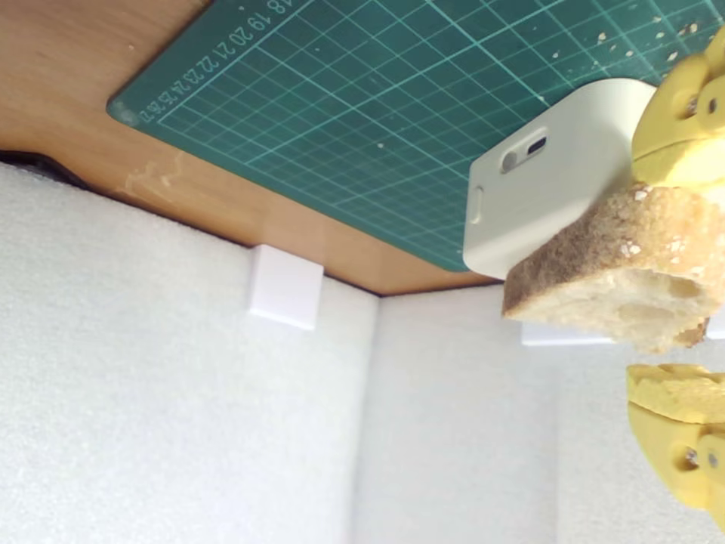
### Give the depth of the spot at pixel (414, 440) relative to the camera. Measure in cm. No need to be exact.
~54 centimeters.

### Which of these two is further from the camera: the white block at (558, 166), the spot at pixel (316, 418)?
The spot at pixel (316, 418).

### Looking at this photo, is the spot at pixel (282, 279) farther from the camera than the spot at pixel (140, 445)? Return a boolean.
True

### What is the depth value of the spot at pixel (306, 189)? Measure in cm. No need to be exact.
~39 centimeters.

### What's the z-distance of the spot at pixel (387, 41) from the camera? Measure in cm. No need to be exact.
~24 centimeters.

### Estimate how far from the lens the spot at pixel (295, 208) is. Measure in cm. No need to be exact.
~43 centimeters.

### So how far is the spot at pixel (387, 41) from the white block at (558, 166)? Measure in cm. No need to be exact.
~9 centimeters.

